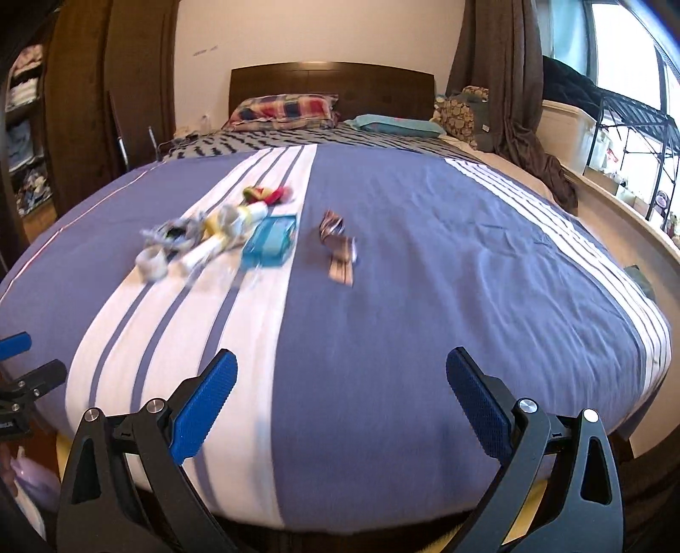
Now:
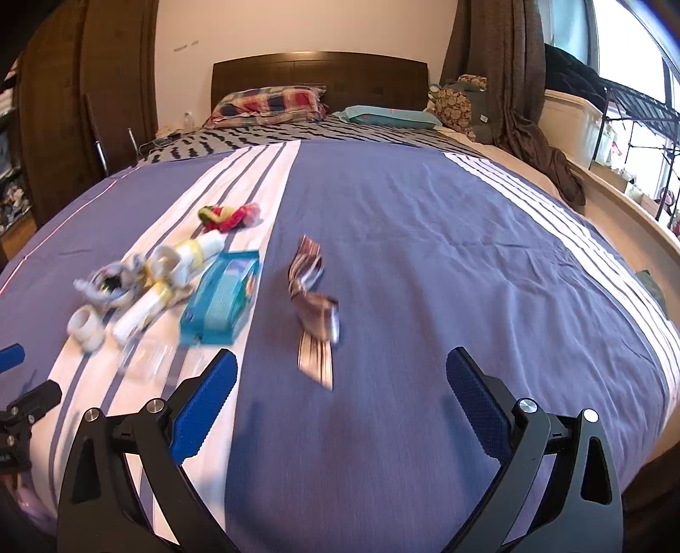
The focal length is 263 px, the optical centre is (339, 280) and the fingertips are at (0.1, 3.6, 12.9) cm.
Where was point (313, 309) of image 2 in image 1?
[340, 239]
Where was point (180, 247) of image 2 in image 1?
[235, 209]
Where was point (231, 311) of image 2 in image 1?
[282, 245]
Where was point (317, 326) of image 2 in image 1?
[342, 250]
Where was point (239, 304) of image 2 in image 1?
[286, 243]
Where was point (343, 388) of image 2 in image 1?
[360, 286]
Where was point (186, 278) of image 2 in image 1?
[241, 231]
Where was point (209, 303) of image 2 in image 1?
[265, 240]
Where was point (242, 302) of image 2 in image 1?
[287, 242]
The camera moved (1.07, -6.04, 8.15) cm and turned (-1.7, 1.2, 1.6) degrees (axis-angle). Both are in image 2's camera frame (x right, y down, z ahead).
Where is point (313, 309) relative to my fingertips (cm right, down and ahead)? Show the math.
Same point in image 1: (340, 239)
Lens distortion: small
Corrected for the turn = (340, 239) rotated by (1.7, -1.2, -1.6) degrees = (333, 231)
Shift in y = 231 - 309 = -78 px
Pixels from centre = 231 - 280 = -49 px
Depth = (focal length * move down - pixels from centre * move ahead) / shift = (263 * (-6.04) - (-49) * 8.15) / (-78) = (-1588.52 - (-399.35)) / (-78) = -1189.17 / (-78) = 15.2 cm
Right of the camera = (x - centre x) * depth / focal length = (313 - 339) * 15.2 / 263 = -1.5 cm
Down from the camera = (y - centre y) * depth / focal length = (309 - 280) * 15.2 / 263 = 1.7 cm
Offset = (right, down, depth) - fingertips = (-1.5, 1.7, 15.2) - (0.1, 3.6, 12.9) = (-1.6, -1.9, 2.3) cm
Would the fingertips close on that exact spot? no
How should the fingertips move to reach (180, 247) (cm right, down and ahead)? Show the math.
Same point in image 1: (235, 209)
Lens distortion: too large to triangulate
Estimated depth ≈ 20.9 cm
Right of the camera ≈ -14.7 cm
Down from the camera ≈ -3.0 cm
Offset = (right, down, depth) - fingertips = (-14.7, -3.0, 20.9) - (0.1, 3.6, 12.9) = (-14.8, -6.6, 8.0) cm
Would the fingertips close on that exact spot? no
